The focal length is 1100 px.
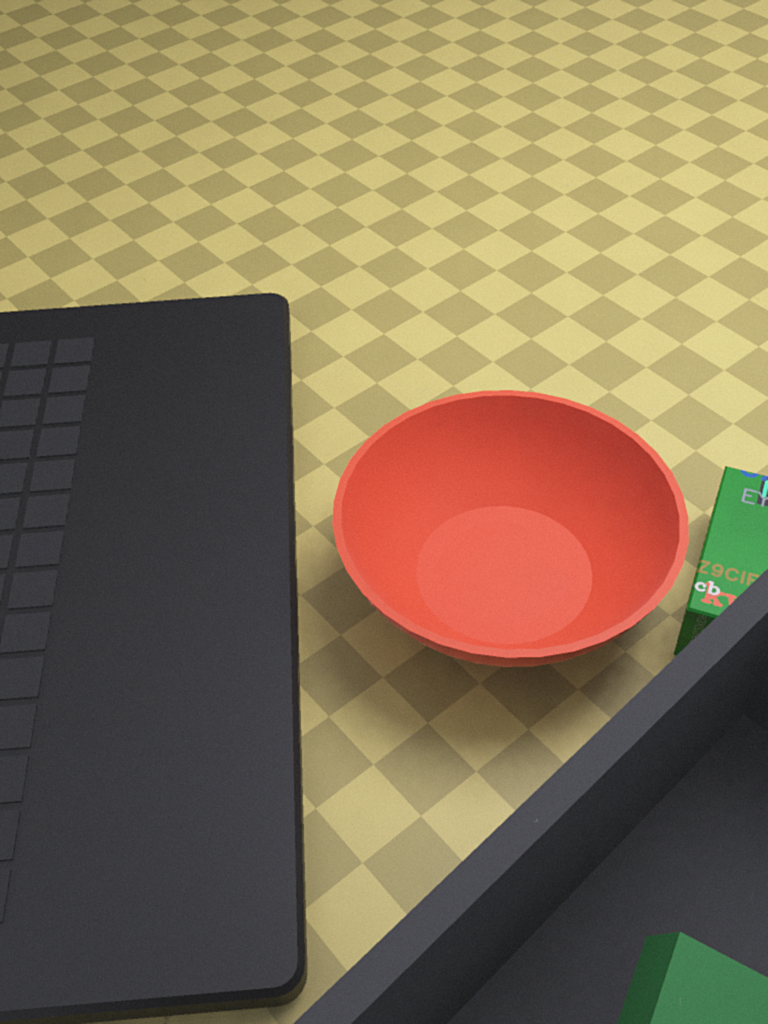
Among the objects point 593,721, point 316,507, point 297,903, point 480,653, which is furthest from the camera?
point 316,507

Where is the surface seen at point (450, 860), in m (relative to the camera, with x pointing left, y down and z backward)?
(-0.021, 0.107, -0.339)

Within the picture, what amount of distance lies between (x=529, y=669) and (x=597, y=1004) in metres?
0.113

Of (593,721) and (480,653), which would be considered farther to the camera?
(593,721)

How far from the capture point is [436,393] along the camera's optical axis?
0.478m

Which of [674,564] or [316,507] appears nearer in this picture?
[674,564]

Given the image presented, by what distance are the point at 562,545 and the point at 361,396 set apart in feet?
0.389

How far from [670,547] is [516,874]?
0.147 meters

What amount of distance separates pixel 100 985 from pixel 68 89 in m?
0.544

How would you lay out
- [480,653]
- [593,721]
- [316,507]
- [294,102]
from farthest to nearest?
[294,102] → [316,507] → [593,721] → [480,653]

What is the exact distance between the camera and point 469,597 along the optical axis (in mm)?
400

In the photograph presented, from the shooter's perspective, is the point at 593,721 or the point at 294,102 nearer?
the point at 593,721

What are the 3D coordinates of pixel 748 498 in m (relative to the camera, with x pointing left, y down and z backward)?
(-0.131, -0.005, -0.395)

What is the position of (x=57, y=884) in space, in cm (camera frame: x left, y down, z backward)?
(9.7, 11.0, -32.5)

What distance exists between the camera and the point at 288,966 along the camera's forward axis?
0.307 metres

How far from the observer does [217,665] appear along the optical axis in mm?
374

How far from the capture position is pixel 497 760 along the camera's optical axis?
1.183ft

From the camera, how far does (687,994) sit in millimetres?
257

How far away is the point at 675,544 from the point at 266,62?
45.9 cm

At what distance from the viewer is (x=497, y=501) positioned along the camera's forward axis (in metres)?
0.428

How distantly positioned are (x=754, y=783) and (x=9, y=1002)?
0.758 ft

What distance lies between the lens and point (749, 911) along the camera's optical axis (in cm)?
32.2

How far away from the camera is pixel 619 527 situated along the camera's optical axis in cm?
40.6
